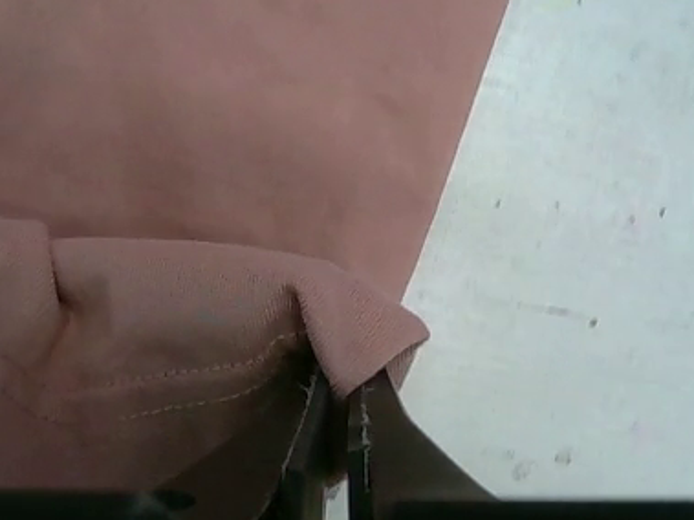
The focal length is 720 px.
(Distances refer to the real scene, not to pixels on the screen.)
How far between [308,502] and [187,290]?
0.238 feet

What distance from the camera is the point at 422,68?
203 mm

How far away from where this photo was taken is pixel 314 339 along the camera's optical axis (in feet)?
0.41

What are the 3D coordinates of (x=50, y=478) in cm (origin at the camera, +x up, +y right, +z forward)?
(-4.7, -6.3, 15.2)

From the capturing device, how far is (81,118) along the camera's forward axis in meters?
0.19

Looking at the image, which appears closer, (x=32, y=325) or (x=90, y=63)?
(x=32, y=325)

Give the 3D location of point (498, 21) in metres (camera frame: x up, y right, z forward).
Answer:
(0.067, 0.043, 0.203)

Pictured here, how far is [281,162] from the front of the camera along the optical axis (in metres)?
0.20

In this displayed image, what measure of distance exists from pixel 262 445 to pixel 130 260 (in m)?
0.07

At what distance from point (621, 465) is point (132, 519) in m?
0.24

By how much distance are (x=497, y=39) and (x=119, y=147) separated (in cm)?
10.9

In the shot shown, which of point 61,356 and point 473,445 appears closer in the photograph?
point 61,356

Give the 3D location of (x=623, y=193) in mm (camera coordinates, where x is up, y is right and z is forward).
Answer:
(21, 86, 221)

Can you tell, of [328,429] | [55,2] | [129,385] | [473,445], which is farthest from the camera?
[473,445]

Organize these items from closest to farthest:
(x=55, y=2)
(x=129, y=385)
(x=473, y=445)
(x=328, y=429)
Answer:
(x=328, y=429) → (x=129, y=385) → (x=55, y=2) → (x=473, y=445)

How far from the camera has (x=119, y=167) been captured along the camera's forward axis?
19.6 centimetres

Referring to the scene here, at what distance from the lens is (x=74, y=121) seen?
19.1 cm

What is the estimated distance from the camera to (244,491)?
79mm

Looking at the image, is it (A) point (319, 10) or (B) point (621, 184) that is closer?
(A) point (319, 10)

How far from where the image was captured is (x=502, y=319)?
22.4 centimetres

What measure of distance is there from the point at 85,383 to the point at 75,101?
79mm

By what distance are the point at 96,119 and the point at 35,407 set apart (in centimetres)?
7.9

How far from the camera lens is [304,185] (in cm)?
20.5
